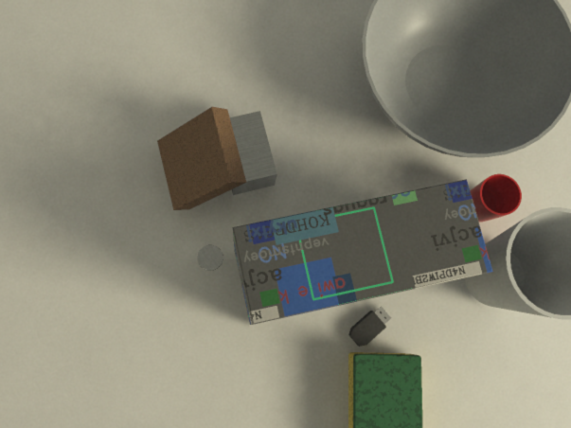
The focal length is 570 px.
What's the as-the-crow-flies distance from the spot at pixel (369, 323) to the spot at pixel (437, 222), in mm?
142
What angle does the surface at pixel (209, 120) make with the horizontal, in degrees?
42
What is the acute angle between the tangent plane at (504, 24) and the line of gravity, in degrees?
40
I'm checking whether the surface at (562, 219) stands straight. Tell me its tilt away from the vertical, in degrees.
7
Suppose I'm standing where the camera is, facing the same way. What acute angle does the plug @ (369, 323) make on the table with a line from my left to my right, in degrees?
41
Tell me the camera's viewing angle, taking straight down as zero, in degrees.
12
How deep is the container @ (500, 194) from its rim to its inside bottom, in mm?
41
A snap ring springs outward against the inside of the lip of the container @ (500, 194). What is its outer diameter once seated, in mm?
34
